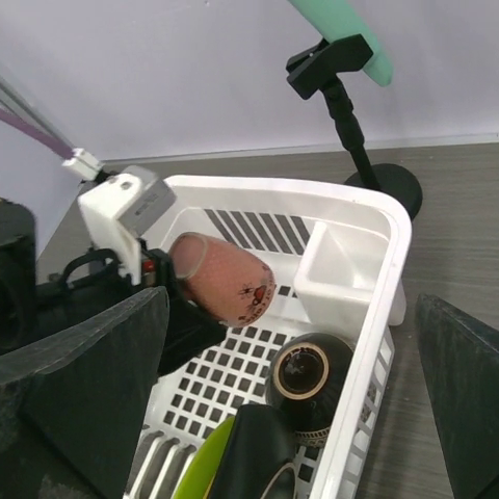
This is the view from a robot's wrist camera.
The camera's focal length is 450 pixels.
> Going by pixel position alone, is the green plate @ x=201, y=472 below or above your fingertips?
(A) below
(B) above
A
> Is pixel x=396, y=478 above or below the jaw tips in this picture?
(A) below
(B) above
A
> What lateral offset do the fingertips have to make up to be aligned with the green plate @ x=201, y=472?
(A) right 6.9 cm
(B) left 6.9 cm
B
